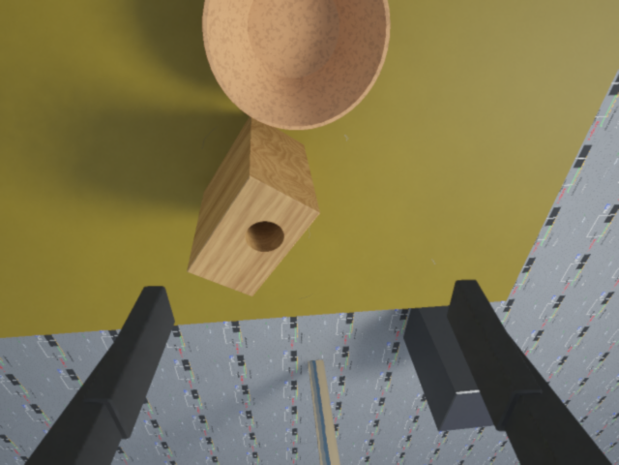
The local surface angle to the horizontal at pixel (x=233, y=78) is 59°.
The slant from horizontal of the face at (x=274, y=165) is 90°.
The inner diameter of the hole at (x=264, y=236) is 0.019m.
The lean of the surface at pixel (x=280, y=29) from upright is 90°.
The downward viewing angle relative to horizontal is 52°.
